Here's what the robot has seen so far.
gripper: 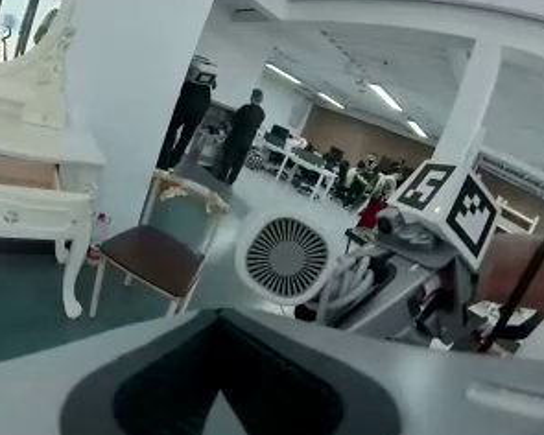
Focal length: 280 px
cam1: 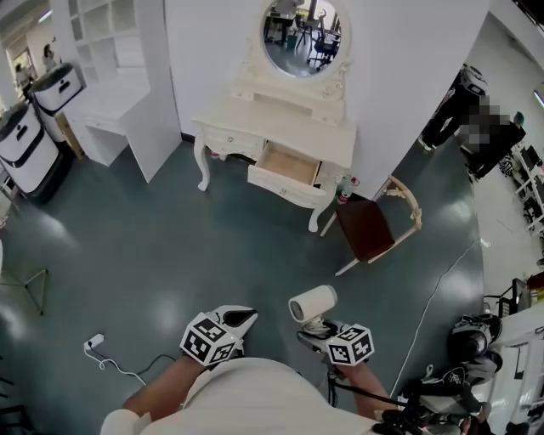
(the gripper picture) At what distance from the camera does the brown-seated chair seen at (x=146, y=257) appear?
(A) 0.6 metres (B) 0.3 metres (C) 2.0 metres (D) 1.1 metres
D

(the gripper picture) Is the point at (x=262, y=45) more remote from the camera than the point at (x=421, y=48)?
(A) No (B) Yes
B

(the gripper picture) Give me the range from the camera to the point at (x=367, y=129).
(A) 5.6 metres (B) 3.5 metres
A

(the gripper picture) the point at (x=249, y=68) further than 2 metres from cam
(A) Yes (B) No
A

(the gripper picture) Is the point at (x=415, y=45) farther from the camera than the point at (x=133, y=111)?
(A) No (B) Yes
B

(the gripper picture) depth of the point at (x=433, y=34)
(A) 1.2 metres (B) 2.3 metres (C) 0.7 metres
B

